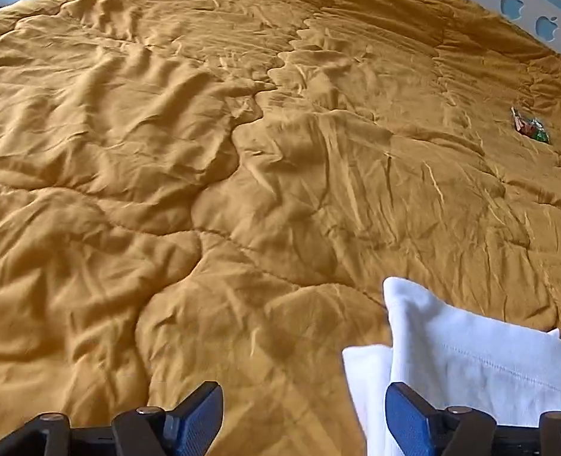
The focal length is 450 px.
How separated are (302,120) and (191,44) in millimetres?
271

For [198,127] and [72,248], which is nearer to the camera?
[72,248]

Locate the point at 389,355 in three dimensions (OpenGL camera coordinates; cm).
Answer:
(6.6, -7.6, -25.5)

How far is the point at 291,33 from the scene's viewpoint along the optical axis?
2.826 ft

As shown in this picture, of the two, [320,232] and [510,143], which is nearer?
[320,232]

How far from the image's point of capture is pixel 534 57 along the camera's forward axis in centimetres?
133.5

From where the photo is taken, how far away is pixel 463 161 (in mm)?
569

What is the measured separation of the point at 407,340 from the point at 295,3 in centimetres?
104.3

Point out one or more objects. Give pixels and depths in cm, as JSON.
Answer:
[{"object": "mustard quilt", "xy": [182, 185], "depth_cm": 32.9}, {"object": "headboard", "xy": [550, 27], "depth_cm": 145.6}, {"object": "white garment", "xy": [527, 394], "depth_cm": 27.4}]

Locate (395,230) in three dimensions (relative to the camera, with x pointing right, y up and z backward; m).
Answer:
(0.103, -0.001, -0.390)

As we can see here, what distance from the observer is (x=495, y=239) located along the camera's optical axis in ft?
1.438

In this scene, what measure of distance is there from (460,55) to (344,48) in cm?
59.3

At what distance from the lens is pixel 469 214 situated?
0.455m

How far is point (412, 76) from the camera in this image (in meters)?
0.930

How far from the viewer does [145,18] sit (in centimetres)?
65.3

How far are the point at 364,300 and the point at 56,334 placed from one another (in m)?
0.203

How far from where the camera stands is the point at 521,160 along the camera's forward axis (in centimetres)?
75.9

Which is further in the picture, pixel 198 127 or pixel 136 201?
pixel 198 127
